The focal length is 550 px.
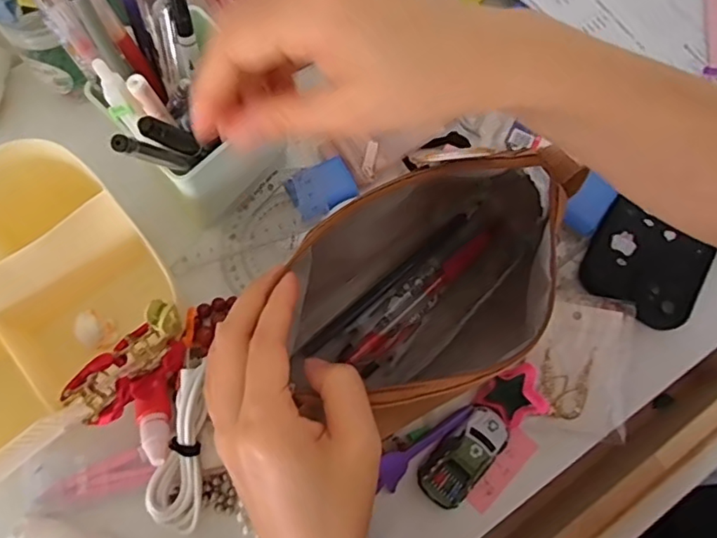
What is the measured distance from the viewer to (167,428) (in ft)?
1.030

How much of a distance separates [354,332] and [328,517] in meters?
0.137

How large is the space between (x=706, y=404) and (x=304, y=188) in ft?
1.100

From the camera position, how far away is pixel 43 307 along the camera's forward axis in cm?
33.1

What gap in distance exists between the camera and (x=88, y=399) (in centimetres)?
29.0

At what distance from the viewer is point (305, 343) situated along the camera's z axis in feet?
1.108

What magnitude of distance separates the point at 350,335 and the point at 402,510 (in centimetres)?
11.3

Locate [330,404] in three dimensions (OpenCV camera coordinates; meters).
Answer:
(-0.012, 0.057, 0.234)

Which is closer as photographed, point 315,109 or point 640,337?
point 315,109

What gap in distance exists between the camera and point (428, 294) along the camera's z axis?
13.74 inches

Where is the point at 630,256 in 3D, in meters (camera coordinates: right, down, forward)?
(0.185, -0.008, 0.386)

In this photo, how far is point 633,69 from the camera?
227 mm

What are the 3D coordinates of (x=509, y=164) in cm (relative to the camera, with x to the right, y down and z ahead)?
(7.6, -5.2, 28.1)

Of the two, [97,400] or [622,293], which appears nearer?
[97,400]

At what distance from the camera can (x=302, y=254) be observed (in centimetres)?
27.1

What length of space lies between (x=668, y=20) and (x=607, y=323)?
249 mm

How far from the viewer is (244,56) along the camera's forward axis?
19.4 cm

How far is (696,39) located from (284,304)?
0.392m

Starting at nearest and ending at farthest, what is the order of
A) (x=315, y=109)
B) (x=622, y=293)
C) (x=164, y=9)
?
(x=315, y=109), (x=164, y=9), (x=622, y=293)

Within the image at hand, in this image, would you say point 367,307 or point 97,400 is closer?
point 97,400

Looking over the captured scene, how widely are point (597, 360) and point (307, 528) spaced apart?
23.0cm

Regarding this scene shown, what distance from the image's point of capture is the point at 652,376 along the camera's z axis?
0.369 meters

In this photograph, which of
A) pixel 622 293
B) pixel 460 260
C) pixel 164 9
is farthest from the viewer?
pixel 622 293
